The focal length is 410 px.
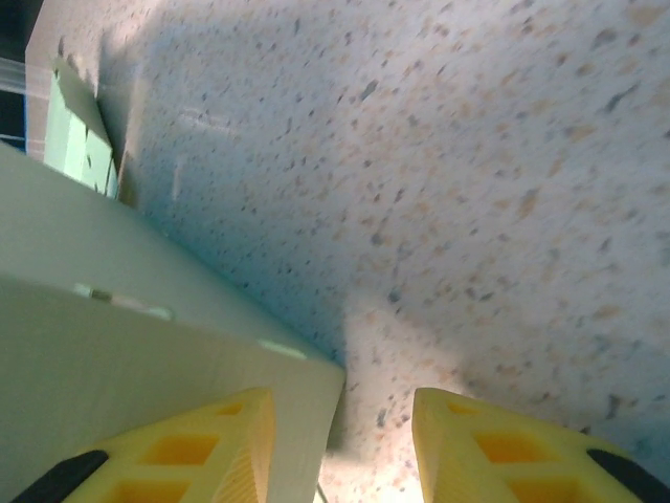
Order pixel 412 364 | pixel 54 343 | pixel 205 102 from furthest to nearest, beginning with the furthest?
1. pixel 205 102
2. pixel 412 364
3. pixel 54 343

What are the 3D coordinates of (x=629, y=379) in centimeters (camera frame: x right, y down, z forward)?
(5.4, 2.3, 7.5)

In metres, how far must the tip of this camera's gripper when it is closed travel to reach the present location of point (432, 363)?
0.028

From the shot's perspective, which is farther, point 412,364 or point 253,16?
point 253,16

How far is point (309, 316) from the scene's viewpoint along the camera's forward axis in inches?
5.59

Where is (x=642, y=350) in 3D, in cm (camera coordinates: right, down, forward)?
(5.6, 1.7, 7.4)

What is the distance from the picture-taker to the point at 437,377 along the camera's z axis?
0.105 metres

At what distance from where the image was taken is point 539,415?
87 millimetres

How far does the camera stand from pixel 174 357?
0.083m

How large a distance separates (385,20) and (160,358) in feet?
0.349

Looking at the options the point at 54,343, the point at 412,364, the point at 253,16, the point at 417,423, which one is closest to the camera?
the point at 54,343

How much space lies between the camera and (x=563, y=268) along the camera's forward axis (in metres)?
0.083

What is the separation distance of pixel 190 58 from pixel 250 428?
0.649ft

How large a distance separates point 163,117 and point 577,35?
0.215 meters

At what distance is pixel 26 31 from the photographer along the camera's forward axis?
587 mm

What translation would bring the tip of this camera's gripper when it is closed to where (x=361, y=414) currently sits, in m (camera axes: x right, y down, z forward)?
(0.006, 0.014, 0.032)

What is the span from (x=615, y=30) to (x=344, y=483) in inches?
5.37

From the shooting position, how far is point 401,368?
11.3 centimetres

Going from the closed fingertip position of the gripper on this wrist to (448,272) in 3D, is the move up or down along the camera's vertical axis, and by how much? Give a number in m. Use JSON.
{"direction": "up", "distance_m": 0.030}

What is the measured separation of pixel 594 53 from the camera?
7.9cm

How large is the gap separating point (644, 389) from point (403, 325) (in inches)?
2.14

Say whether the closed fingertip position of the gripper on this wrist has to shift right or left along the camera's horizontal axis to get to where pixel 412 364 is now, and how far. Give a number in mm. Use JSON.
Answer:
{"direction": "right", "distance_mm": 19}

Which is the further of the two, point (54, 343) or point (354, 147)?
point (354, 147)

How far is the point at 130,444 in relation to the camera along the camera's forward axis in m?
0.066

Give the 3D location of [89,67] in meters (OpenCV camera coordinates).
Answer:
(-0.215, -0.164, 0.353)

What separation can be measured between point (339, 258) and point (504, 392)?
6.1 centimetres

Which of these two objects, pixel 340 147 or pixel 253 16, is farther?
pixel 253 16
